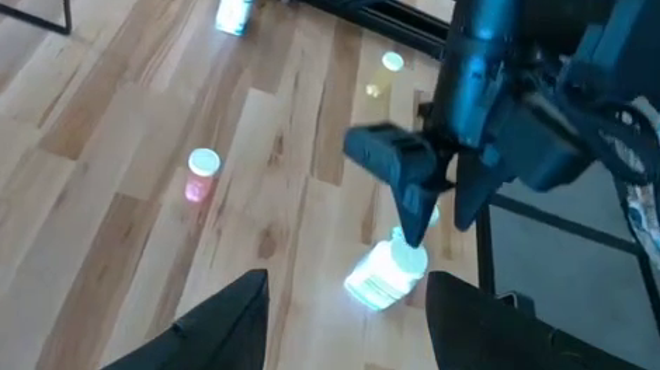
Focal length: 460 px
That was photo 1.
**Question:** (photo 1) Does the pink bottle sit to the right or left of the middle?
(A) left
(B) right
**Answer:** A

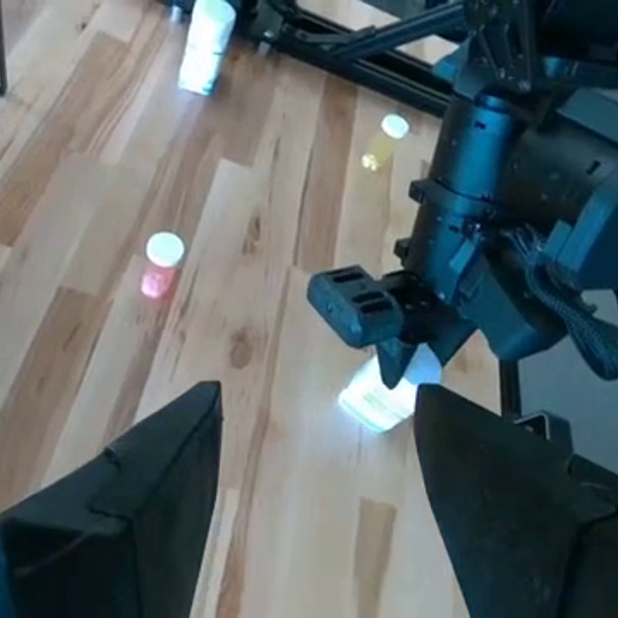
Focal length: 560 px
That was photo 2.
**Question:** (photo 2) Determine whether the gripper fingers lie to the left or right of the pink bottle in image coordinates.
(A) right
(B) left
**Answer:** A

